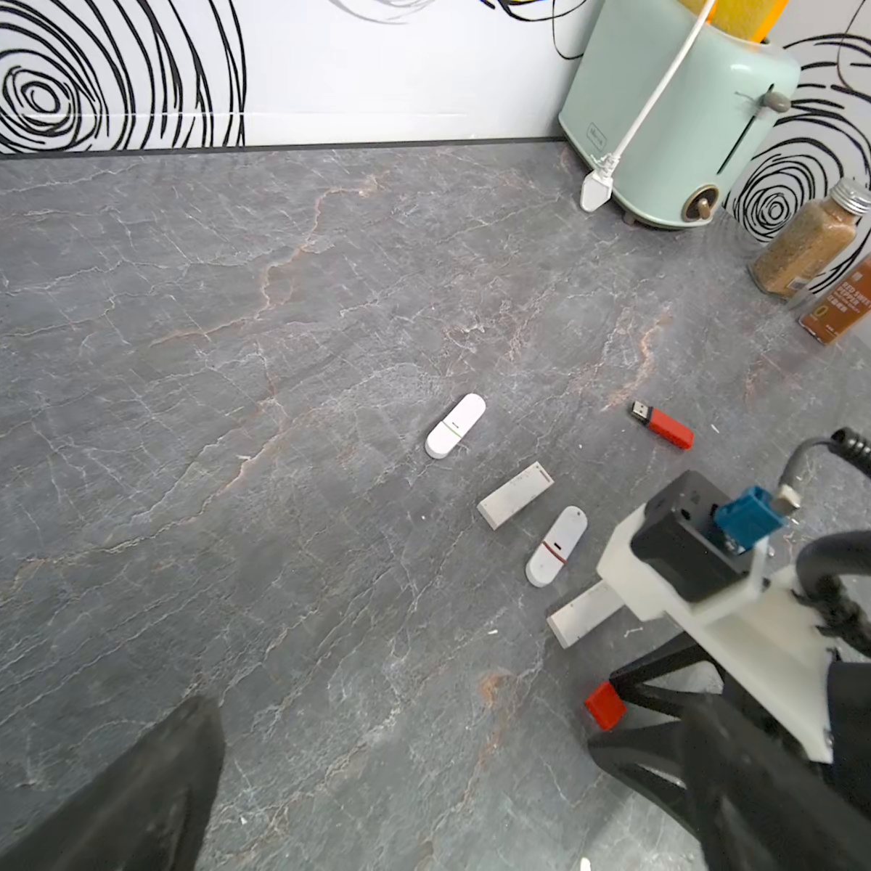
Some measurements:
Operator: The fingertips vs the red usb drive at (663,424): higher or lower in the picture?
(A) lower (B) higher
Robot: A
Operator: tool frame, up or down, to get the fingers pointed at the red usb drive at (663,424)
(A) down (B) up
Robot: A
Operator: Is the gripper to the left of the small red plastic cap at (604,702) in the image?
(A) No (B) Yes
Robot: B
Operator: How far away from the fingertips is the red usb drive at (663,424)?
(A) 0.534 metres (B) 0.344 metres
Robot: B
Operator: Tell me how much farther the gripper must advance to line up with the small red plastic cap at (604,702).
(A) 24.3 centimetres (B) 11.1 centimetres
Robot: B
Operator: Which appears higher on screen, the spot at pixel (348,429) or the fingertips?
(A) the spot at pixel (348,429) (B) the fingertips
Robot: A
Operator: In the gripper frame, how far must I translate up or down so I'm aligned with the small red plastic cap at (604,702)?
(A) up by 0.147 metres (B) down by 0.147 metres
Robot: B
